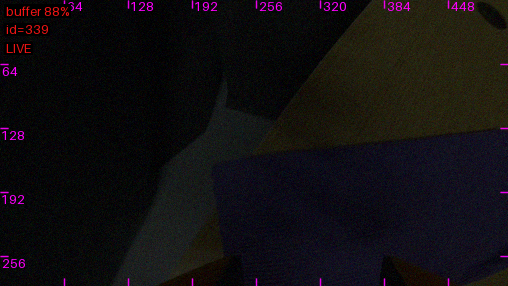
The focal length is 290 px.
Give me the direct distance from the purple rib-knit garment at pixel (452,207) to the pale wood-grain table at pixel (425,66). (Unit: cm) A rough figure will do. Approximately 15 centimeters.
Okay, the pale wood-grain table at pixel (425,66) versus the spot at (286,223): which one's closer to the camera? Pretty sure it's the spot at (286,223).
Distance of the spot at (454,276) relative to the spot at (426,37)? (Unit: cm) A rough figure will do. About 26 centimeters apart.
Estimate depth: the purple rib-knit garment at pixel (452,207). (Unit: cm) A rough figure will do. 19 centimeters or so.
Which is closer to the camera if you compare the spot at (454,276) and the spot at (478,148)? The spot at (454,276) sits closer.
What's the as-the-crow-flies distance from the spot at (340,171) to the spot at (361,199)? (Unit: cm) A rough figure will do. Close to 3 centimeters.
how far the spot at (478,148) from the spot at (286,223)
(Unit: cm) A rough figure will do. Roughly 19 centimeters.
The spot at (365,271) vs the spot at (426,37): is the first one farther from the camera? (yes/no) no
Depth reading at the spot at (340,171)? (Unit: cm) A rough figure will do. About 20 centimeters.
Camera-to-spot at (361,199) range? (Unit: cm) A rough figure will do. I'd say 19 centimeters.
